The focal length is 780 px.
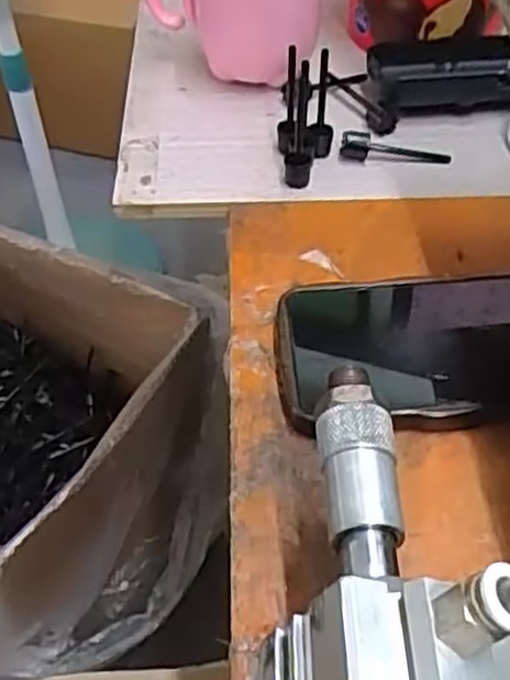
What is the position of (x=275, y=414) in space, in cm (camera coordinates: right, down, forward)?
(0.9, 3.1, 32.8)

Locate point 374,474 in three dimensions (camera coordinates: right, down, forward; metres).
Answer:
(0.035, 0.039, 0.225)

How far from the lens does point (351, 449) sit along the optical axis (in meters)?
0.230

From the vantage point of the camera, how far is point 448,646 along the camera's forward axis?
0.171m

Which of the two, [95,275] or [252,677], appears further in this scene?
[95,275]

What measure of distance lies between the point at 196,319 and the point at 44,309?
0.932 feet

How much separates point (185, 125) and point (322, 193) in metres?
0.103

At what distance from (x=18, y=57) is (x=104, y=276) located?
45.8 centimetres

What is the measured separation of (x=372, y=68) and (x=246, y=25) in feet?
0.273

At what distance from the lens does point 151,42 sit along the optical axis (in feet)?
1.809

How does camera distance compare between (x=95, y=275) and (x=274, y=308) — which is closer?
(x=274, y=308)

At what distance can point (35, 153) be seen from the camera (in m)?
1.224

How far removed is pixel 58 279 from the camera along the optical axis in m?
0.836

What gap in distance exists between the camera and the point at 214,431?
712 mm

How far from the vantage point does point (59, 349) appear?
1020 millimetres

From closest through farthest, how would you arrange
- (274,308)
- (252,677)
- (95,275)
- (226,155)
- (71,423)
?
(252,677) → (274,308) → (226,155) → (95,275) → (71,423)

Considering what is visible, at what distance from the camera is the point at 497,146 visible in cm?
46.3

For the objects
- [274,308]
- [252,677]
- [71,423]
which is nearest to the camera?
[252,677]

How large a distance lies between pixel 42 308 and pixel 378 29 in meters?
0.573

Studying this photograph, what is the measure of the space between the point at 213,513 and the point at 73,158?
1.152 m

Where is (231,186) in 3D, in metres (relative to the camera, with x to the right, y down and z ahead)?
(-0.013, -0.085, 0.434)

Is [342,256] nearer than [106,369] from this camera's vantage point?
Yes

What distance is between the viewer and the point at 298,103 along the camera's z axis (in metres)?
0.425
